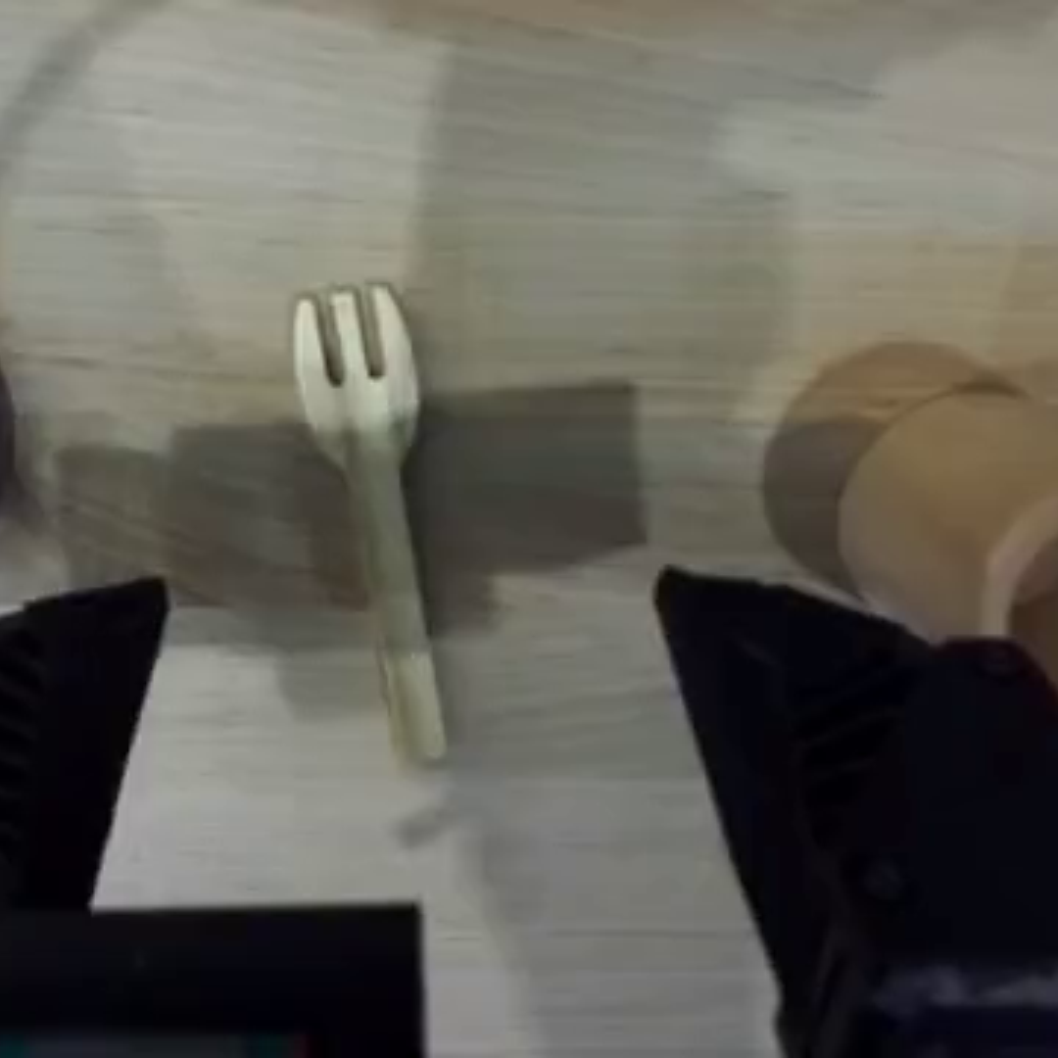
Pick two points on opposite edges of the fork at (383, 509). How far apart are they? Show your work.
True size ≈ 11.4 cm
Edges: (339, 285), (434, 763)
Size in the image = √((434 − 339)² + (763 − 285)²) = 487 px
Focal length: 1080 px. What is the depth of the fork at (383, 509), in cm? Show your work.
Depth = focal length × true size / size in the image = 1080 × 11.4 / 487 = 25.3 cm
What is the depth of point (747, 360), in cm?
23.6
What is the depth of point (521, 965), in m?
0.284
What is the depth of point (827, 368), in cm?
23.7
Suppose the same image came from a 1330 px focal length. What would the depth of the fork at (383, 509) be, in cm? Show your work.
Depth = focal length × true size / size in the image = 1330 × 11.4 / 487 = 31.1 cm
